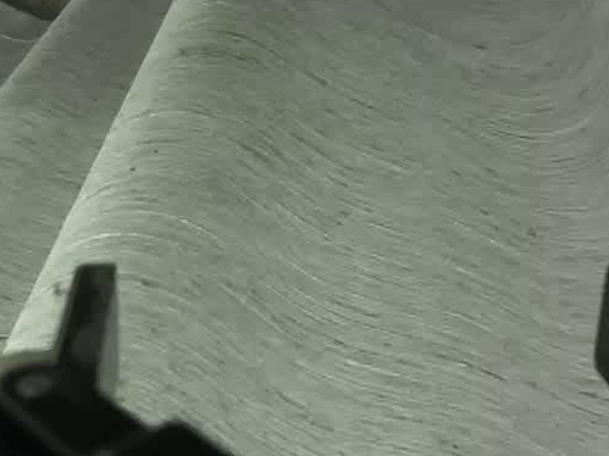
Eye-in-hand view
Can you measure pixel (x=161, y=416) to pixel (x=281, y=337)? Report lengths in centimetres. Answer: 8.6
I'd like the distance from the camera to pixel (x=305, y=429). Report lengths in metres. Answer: 0.389
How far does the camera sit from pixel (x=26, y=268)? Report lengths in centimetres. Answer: 68.6
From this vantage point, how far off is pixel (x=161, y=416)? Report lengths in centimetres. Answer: 35.0
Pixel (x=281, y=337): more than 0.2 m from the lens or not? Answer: yes
